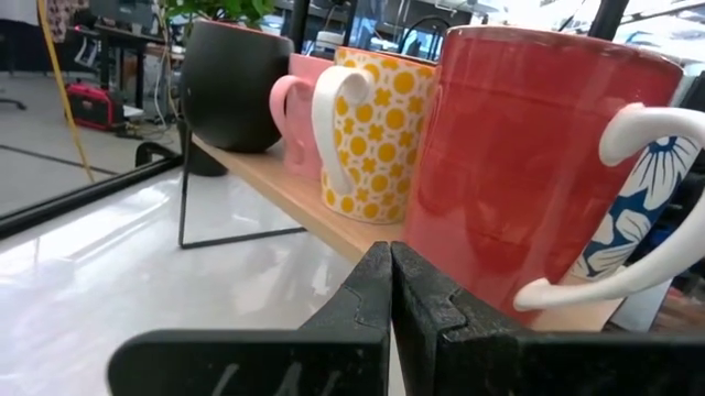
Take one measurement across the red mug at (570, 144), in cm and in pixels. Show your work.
True size ≈ 9.9 cm
Opposite edges: (543, 308), (588, 37)
Apparent size = √((588 - 543)² + (308 - 37)²) = 275 px
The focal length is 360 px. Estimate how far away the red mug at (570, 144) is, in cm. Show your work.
Distance = focal length · true size / apparent size = 360 · 9.9 / 275 = 13.0 cm
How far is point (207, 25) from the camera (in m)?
0.287
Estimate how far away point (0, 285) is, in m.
0.320
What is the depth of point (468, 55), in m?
0.133
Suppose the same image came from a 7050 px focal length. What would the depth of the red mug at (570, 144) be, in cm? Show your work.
Distance = focal length · true size / apparent size = 7050 · 9.9 / 275 = 253.8 cm
